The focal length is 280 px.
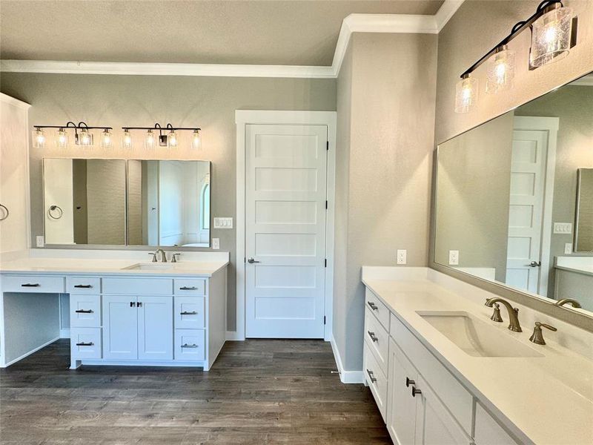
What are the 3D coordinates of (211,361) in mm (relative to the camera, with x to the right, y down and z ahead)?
(-757, 1240, 2475)

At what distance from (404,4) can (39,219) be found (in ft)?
12.8

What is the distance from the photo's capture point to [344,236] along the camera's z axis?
2309 mm

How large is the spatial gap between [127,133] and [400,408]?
319 centimetres

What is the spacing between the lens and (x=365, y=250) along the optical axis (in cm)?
220

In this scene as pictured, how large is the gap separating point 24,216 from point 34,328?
1.12 m

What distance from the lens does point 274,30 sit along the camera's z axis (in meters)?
2.26

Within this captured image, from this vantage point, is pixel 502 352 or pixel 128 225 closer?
pixel 502 352

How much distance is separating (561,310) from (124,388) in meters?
2.79

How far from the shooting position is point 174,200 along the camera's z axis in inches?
114

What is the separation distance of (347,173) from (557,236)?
1343 mm

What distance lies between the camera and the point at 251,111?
2.86m

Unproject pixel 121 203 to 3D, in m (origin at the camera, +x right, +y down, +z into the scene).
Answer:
(-1.82, -0.20, 2.87)

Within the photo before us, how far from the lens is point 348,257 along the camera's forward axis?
220 centimetres

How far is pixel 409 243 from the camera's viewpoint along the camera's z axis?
2.22 metres

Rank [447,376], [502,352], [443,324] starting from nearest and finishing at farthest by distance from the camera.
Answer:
[447,376]
[502,352]
[443,324]

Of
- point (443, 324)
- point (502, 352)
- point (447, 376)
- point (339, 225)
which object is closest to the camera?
point (447, 376)

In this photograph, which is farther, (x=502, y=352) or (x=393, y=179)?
(x=393, y=179)

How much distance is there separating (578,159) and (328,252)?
208 cm

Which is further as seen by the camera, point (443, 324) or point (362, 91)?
point (362, 91)

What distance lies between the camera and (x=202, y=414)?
1.89 m

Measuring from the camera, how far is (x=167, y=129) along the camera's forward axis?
112 inches

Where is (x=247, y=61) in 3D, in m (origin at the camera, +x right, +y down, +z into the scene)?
(-0.48, -1.58, 2.72)
